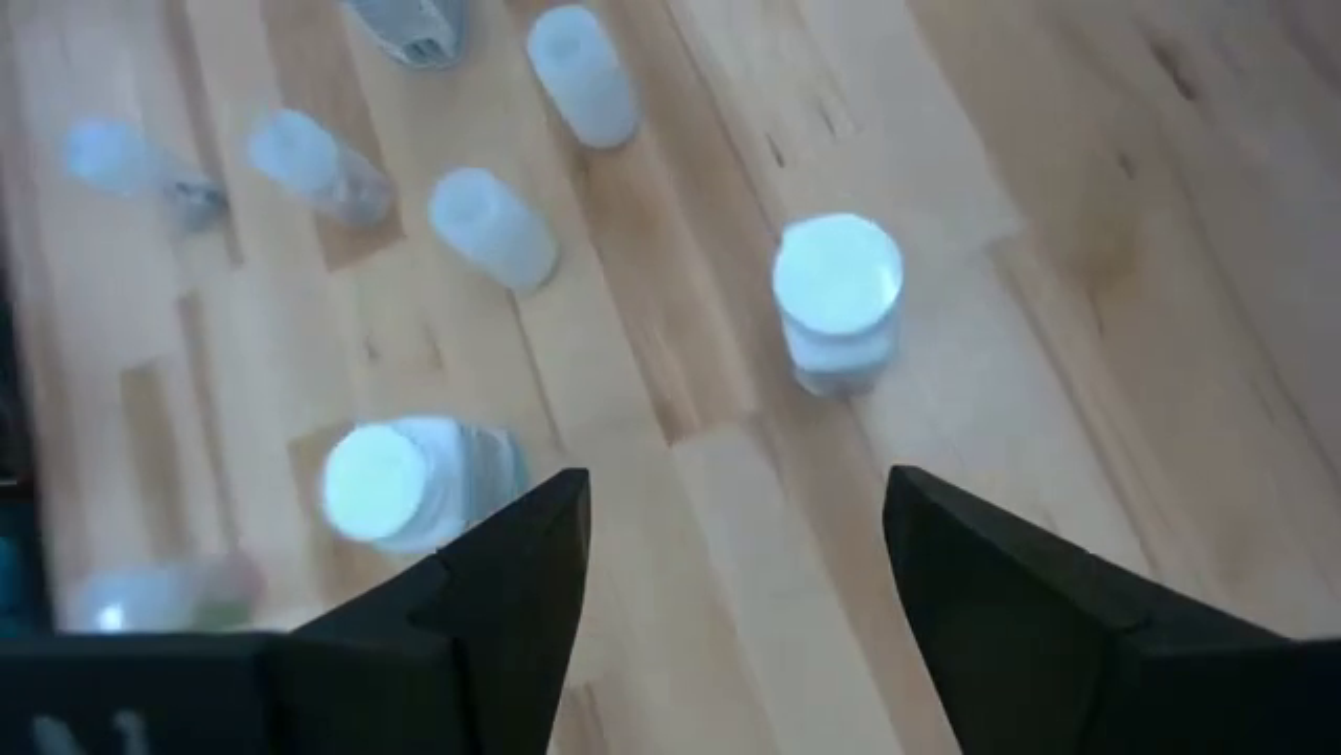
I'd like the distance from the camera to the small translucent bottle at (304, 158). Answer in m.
About 0.289 m from the camera.
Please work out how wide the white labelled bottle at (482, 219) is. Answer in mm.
Just about 32 mm.
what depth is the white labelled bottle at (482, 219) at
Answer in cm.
About 26.3 cm.
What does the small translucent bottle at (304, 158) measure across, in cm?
I'd estimate 3.1 cm.
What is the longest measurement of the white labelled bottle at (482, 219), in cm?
6.2 cm.
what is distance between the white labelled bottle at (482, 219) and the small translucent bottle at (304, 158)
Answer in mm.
About 94 mm.
